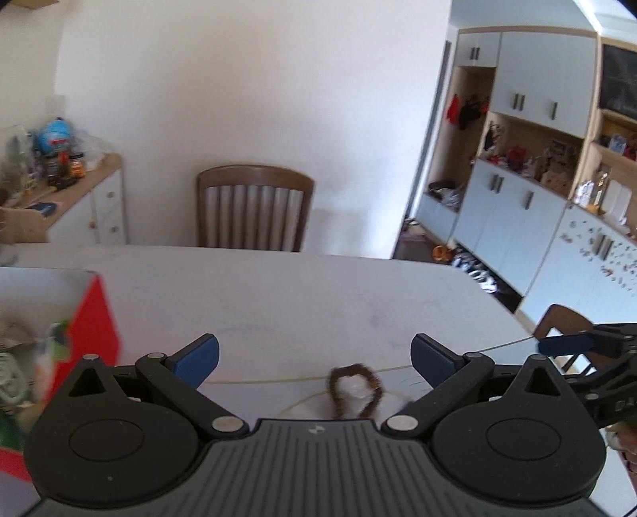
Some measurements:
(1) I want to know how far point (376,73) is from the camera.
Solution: Point (376,73) sits about 1.02 metres away.
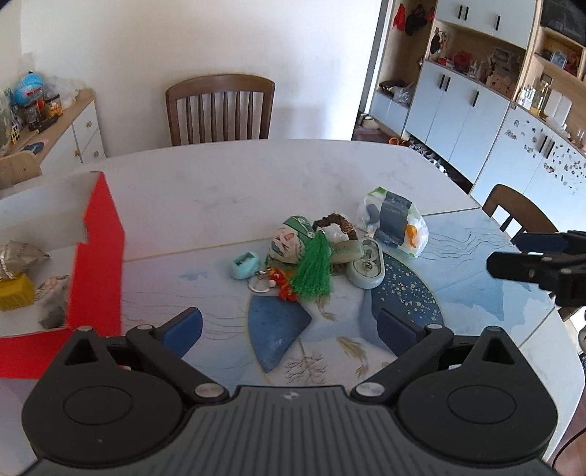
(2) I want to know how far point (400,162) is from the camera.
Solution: Point (400,162) sits about 0.60 metres away.
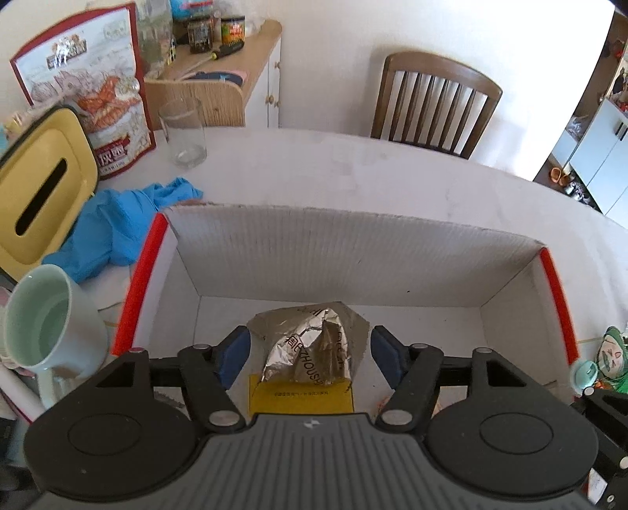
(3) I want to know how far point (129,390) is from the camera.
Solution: Point (129,390) sits about 0.06 metres away.
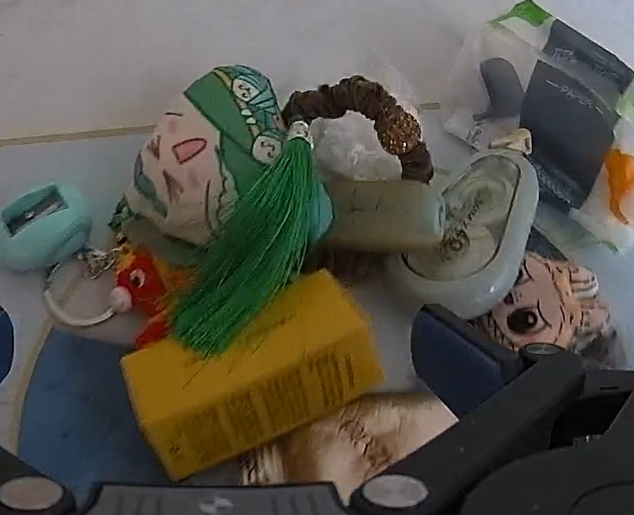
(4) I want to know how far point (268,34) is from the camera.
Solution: Point (268,34) sits about 0.29 metres away.
